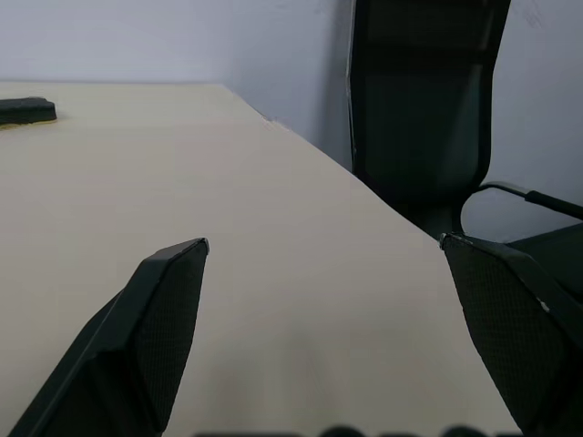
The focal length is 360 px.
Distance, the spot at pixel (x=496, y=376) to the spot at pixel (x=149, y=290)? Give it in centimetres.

7.6

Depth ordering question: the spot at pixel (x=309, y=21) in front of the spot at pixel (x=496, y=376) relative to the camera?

no

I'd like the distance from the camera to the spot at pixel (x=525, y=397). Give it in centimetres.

7.0

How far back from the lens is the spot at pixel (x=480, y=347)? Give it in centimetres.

8.5

